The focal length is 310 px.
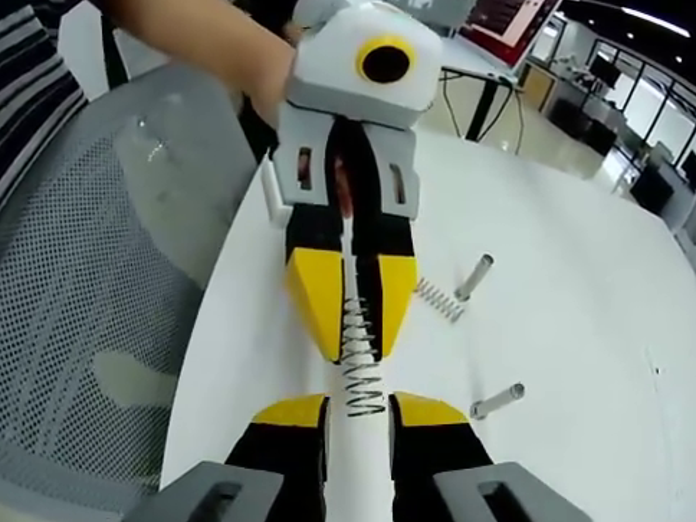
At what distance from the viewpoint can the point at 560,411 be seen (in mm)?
213

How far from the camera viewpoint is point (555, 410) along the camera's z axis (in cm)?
21.4

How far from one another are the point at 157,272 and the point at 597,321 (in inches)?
19.83

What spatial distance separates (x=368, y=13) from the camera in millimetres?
101

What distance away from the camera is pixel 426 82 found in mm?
129

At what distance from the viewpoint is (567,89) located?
3.159 m

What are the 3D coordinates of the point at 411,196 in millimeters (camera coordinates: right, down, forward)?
(34, -34, 156)

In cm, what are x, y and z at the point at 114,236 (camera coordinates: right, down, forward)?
(-18.7, -2.0, 19.1)

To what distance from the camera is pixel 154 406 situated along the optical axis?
19.2 cm

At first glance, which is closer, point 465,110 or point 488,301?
point 488,301

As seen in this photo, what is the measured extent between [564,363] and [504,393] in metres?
0.140

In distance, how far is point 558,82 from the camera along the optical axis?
3.174 meters

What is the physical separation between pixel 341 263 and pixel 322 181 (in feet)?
0.134

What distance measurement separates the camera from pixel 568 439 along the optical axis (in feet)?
0.634

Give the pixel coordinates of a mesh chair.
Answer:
(79, 314)

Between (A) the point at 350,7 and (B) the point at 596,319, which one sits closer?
(A) the point at 350,7

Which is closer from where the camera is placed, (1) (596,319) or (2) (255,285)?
(2) (255,285)

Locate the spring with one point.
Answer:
(365, 384)

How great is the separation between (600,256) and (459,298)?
0.338m
